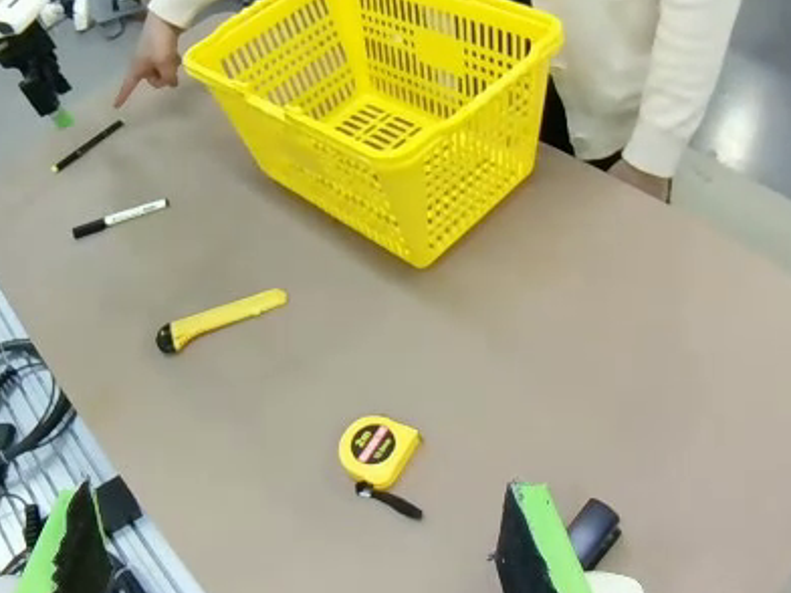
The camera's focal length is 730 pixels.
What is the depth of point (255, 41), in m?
0.836
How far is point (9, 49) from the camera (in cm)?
87.5
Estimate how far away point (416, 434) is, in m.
0.603
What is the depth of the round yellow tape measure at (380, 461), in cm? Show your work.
Real span ~ 7.2 cm
Endpoints: (380, 416), (380, 499)
Apparent span = 499 - 416 = 83 px
Depth = focal length * real span / apparent span = 730 * 7.2 / 83 = 63.3 cm
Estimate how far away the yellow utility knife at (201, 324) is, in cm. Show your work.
Real span ~ 14.1 cm
Endpoints: (157, 344), (279, 290)
Apparent span = sqrt((279 - 157)**2 + (344 - 290)**2) = 133 px
Depth = focal length * real span / apparent span = 730 * 14.1 / 133 = 77.4 cm
